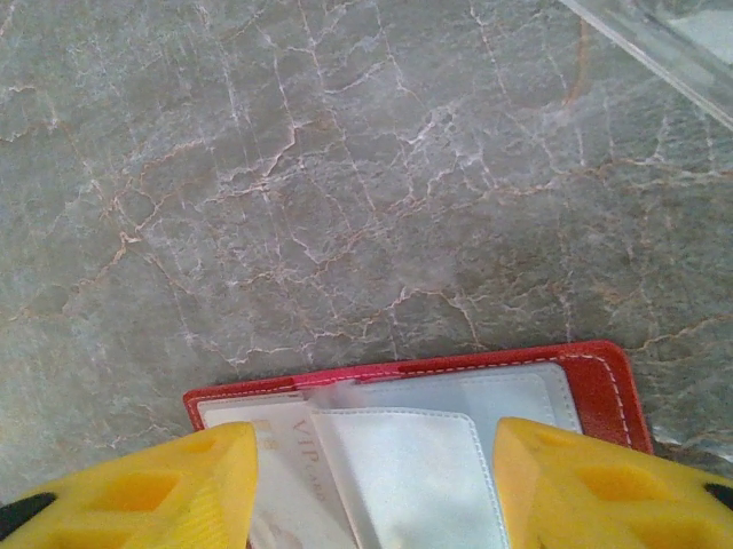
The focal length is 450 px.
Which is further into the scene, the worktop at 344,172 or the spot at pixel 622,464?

It's the worktop at 344,172.

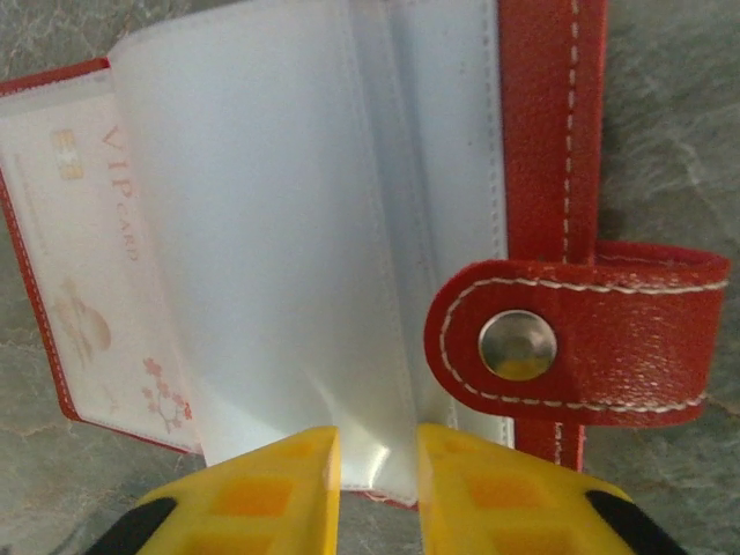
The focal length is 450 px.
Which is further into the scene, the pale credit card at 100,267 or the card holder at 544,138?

It's the pale credit card.

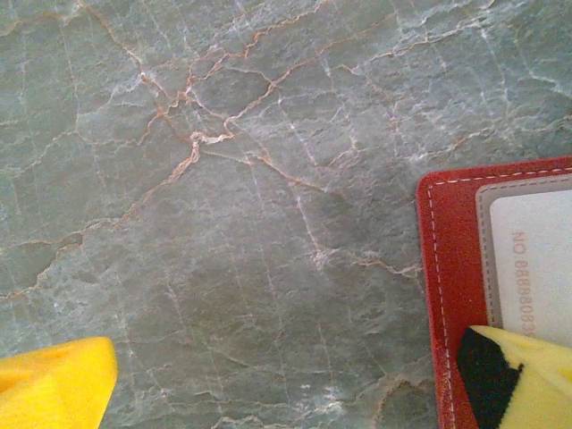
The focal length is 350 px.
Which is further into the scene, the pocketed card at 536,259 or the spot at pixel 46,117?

It's the spot at pixel 46,117.

